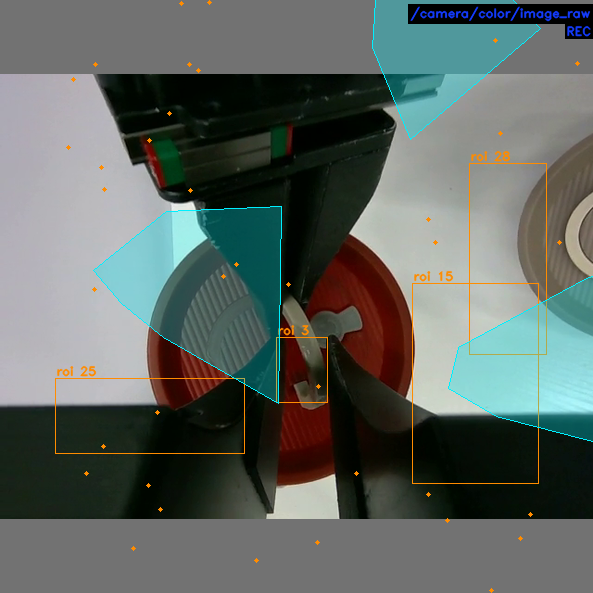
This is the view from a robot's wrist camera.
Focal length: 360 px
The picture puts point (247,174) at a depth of eighty millimetres.
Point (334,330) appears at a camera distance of one hundred sixty-one millimetres.
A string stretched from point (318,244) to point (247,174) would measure thirty-nine millimetres.
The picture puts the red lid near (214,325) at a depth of one hundred sixty-two millimetres.
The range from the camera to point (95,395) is five hundred sixty-one millimetres.
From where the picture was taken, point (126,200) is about five hundred nineteen millimetres away.
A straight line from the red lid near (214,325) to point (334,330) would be fifty-four millimetres long.
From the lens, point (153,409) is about thirty-four millimetres away.
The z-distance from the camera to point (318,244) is one hundred thirteen millimetres.
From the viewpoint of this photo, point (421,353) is three hundred thirty-one millimetres away.
